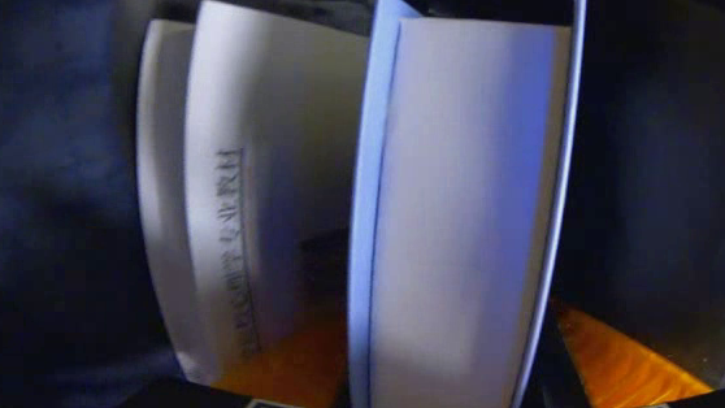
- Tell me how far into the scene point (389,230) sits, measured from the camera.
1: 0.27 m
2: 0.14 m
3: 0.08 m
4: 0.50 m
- 3
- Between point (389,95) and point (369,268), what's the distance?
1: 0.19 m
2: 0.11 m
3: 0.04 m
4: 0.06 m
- 3
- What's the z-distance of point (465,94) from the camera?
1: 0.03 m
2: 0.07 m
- 2
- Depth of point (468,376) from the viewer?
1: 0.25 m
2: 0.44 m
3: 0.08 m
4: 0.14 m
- 3
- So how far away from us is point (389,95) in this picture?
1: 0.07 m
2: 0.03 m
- 1
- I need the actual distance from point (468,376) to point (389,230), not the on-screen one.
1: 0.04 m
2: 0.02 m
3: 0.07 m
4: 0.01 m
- 1
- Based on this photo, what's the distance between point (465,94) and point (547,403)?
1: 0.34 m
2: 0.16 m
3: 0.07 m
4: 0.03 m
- 3
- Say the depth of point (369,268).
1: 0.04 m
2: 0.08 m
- 2
